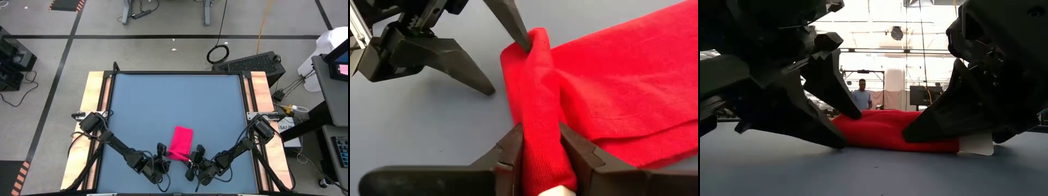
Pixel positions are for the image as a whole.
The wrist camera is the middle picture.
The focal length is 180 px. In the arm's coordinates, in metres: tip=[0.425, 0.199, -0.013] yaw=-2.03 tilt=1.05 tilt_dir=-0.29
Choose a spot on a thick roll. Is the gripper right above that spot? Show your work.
Thick roll: at (535, 88)
Spot straight below the gripper: (541, 128)
Offset right in the picture ≈ 0.002 m
Offset up in the picture ≈ 0.013 m
Picture right, in the arm's axes = (cos(yaw), sin(yaw)) = (cos(-2.03), sin(-2.03)) = (-0.443, -0.896)
Picture up, in the arm's axes = (-sin(yaw), cos(yaw)) = (0.896, -0.443)
Move = offset right × picture right + offset up × picture up = 0.002 × (-0.443, -0.896) + 0.013 × (0.896, -0.443) = (0.011, -0.008) m
New position = tip + move = (0.425, 0.199) + (0.011, -0.008) = (0.436, 0.191) m
Length of the move = √(0.011² + (-0.008)²) = 0.014 m
Lined up (within 0.02 m)? 0.014 < 0.02, so yes
